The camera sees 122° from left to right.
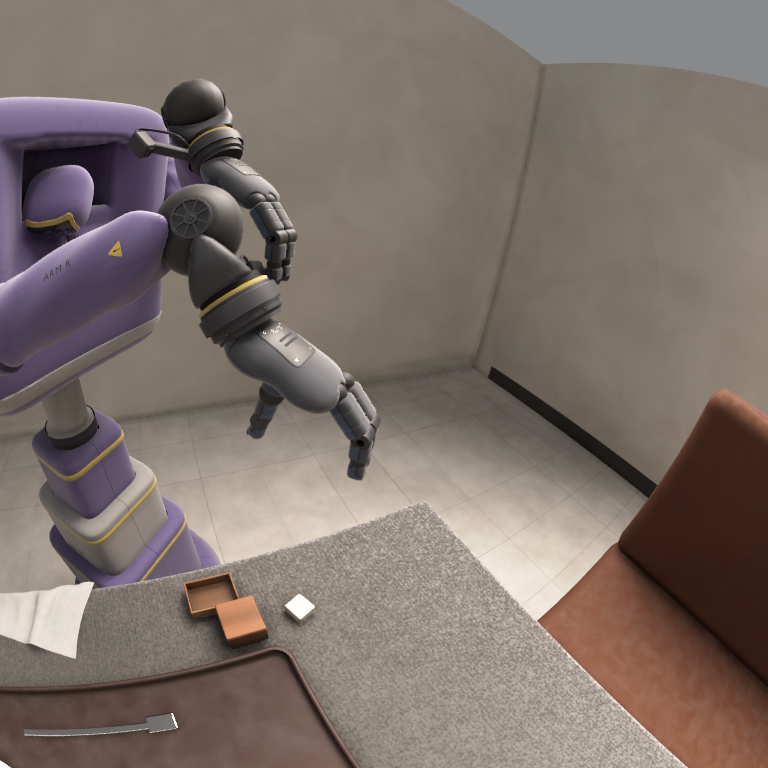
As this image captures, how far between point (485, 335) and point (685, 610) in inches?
103.01

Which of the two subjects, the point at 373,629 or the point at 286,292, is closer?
the point at 373,629

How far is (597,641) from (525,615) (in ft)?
1.22

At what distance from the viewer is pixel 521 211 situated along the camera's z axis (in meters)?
2.48

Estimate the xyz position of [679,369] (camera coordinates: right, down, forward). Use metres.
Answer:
(1.794, -0.088, 1.675)

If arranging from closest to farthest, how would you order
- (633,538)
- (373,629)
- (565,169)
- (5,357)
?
(5,357) < (373,629) < (633,538) < (565,169)

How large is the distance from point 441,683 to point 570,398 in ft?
7.88

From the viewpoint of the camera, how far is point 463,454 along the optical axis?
207.4 centimetres

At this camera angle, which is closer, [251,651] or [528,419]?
[251,651]

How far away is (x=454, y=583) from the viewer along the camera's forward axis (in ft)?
1.84

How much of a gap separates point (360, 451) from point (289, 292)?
72.81 inches

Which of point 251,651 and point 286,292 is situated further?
point 286,292

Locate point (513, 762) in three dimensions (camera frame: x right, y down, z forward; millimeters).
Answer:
(179, 523, 275)

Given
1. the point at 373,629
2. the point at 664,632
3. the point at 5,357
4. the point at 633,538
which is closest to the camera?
the point at 5,357

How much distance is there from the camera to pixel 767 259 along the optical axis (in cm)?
106.7

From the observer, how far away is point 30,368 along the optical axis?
0.33 meters

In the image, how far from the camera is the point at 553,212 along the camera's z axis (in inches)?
88.46

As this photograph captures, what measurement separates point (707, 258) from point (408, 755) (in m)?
2.46

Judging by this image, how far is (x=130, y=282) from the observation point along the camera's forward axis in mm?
199

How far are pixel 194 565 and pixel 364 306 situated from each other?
179.6cm

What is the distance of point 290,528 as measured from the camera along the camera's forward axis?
141.4 cm

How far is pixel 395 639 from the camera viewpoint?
45.6 cm

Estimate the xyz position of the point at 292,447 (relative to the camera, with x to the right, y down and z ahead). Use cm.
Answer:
(-49.1, 34.1, 187.4)
